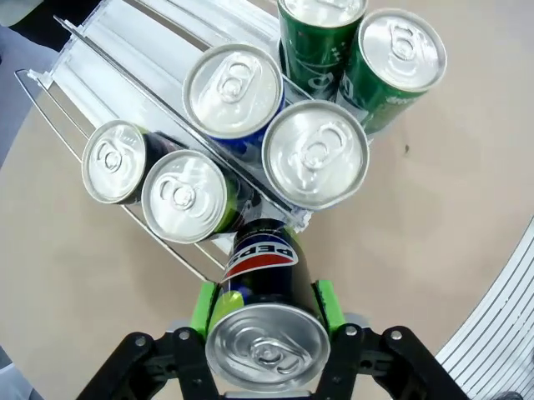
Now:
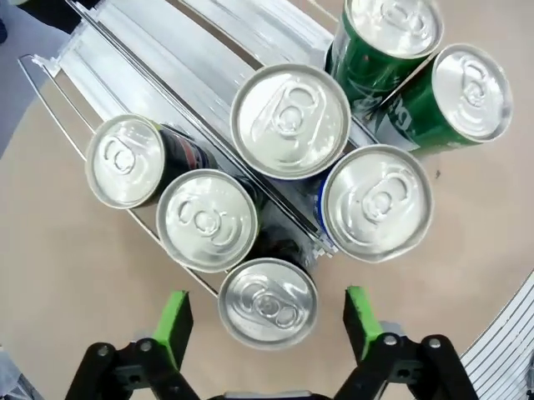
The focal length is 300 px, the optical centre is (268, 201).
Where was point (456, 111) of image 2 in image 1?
[388, 68]
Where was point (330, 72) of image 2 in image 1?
[284, 57]
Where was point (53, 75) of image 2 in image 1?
[47, 87]
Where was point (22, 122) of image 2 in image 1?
[20, 133]
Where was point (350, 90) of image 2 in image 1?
[301, 70]
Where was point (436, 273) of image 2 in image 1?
[417, 247]
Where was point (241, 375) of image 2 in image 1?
hidden
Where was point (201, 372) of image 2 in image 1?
hidden
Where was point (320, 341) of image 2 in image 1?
hidden
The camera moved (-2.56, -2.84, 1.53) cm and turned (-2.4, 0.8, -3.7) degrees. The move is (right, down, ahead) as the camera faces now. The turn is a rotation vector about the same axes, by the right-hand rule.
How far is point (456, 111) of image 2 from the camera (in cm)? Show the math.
Match in image 1: (388, 68)
Lens distortion: too large to triangulate
Depth by eye: about 11.9 cm
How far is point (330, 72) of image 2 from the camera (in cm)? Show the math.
Match in image 1: (284, 57)
Lens distortion: too large to triangulate
Depth by eye: about 19.3 cm
